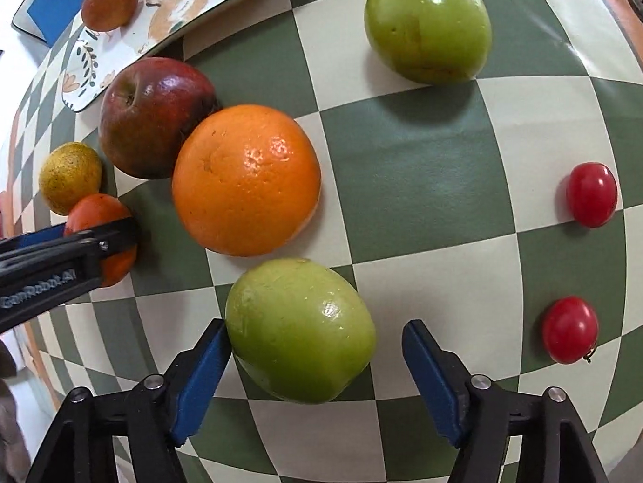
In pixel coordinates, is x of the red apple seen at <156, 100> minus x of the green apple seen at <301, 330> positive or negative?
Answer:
negative
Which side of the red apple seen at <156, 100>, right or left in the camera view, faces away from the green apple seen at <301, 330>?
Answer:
left
